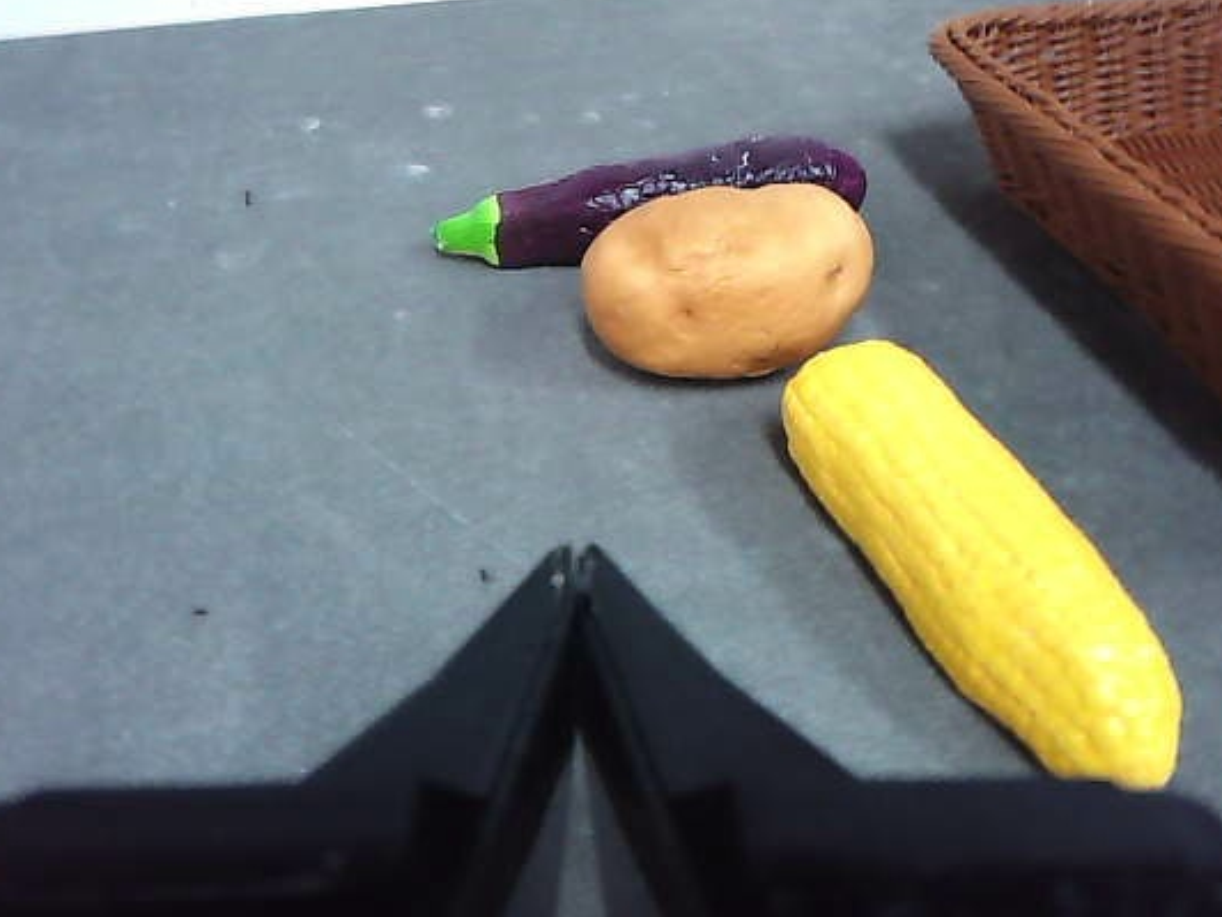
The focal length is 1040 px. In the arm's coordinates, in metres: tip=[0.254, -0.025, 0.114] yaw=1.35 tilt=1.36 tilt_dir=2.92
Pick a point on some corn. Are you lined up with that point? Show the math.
Corn: pixel (977, 557)
Going straight down, the gripper lands: below the picture
Gap right in the picture ≈ 0.090 m
Gap up in the picture ≈ 0.075 m
Picture right, in the arm's axes = (cos(yaw), sin(yaw)) = (cos(1.35), sin(1.35)) = (0.219, 0.976)
Picture up, in the arm's axes = (-sin(yaw), cos(yaw)) = (-0.976, 0.219)
Move = gap right · picture right + gap up · picture up = 0.090 · (0.219, 0.976) + 0.075 · (-0.976, 0.219) = (-0.053, 0.104) m
Target = tip + move = (0.254, -0.025) + (-0.053, 0.104) = (0.201, 0.079) m
Distance to move = √((-0.053)² + 0.104²) = 0.117 m
Lined up (within 0.02 m)? 0.117 ≥ 0.02, so no
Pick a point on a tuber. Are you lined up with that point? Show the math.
Tuber: pixel (731, 283)
Going straight down, the gripper lands: below the picture
Gap right in the picture ≈ 0.047 m
Gap up in the picture ≈ 0.179 m
Picture right, in the arm's axes = (cos(yaw), sin(yaw)) = (cos(1.35), sin(1.35)) = (0.219, 0.976)
Picture up, in the arm's axes = (-sin(yaw), cos(yaw)) = (-0.976, 0.219)
Move = gap right · picture right + gap up · picture up = 0.047 · (0.219, 0.976) + 0.179 · (-0.976, 0.219) = (-0.164, 0.085) m
Target = tip + move = (0.254, -0.025) + (-0.164, 0.085) = (0.090, 0.060) m
Distance to move = √((-0.164)² + 0.085²) = 0.185 m
Lined up (within 0.02 m)? 0.185 ≥ 0.02, so no
